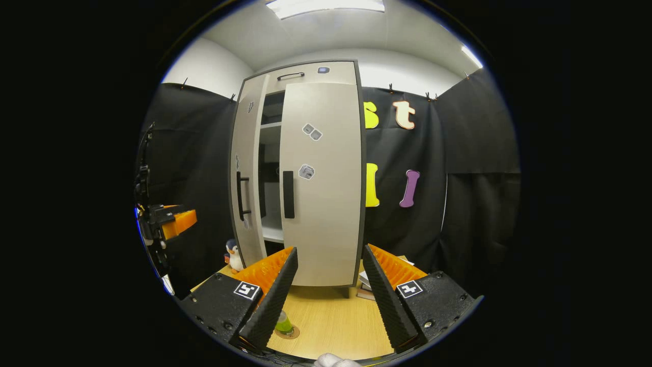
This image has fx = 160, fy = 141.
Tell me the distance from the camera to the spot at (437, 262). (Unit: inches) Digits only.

35.7

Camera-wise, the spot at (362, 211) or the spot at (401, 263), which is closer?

spot at (401, 263)

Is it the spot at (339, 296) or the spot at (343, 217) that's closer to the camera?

spot at (343, 217)

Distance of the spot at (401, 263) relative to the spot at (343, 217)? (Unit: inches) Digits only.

14.4

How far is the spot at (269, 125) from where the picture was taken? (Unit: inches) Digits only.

19.1

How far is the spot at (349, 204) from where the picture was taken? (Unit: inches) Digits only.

18.3

